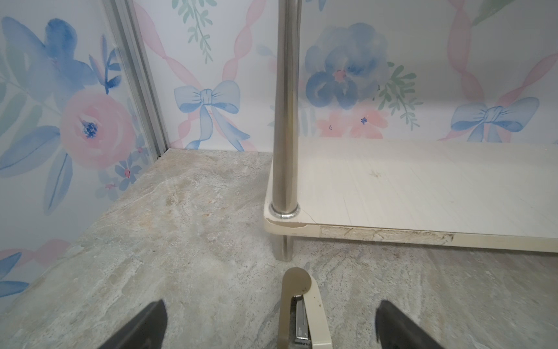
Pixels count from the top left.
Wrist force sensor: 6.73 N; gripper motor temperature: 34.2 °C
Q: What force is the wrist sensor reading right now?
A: 6.73 N
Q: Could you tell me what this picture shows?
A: A beige stapler lies on a mottled stone-look surface near a pale raised shelf with a shiny upright pole, with walls covered in flowers, ribbons and bows behind.
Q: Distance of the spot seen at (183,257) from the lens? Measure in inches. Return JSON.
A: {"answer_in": 9.7}
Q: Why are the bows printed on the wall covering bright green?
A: The bows on the wall covering are actually blue, not green.
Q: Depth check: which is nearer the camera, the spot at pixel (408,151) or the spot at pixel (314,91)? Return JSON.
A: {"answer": "spot at pixel (408,151)"}
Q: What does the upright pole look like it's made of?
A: It looks like it's made of shiny metal.
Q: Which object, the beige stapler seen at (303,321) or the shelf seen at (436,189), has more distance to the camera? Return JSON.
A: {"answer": "shelf"}
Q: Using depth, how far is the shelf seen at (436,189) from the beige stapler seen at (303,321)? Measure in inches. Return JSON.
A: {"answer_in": 7.8}
